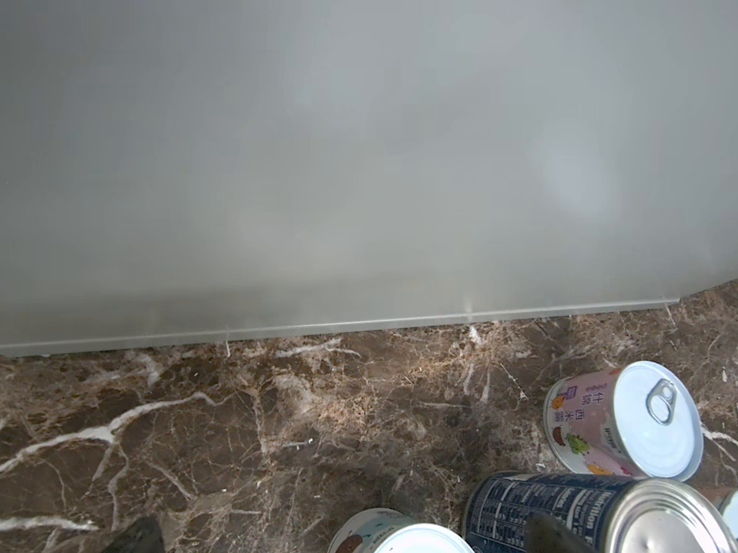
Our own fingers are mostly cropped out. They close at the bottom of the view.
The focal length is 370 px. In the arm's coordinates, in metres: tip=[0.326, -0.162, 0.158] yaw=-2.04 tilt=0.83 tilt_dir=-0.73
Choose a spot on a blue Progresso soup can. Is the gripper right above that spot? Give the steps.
Blue Progresso soup can: at (653, 525)
Going straight down, the gripper lands at: (275, 497)
Gap right in the picture: about 0.159 m
Gap up in the picture: about -0.009 m
Picture right, in the arm's axes = (cos(yaw), sin(yaw)) = (cos(-2.04), sin(-2.04)) = (-0.452, -0.892)
Picture up, in the arm's axes = (-sin(yaw), cos(yaw)) = (0.892, -0.452)
Move = gap right * picture right + gap up * picture up = 0.159 * (-0.452, -0.892) + (-0.009) * (0.892, -0.452) = (-0.080, -0.138) m
Target = tip + move = (0.326, -0.162) + (-0.080, -0.138) = (0.246, -0.300) m
Length of the move = sqrt((-0.080)^2 + (-0.138)^2) = 0.160 m
Lined up (within 0.02 m)? 0.160 >= 0.02, so no
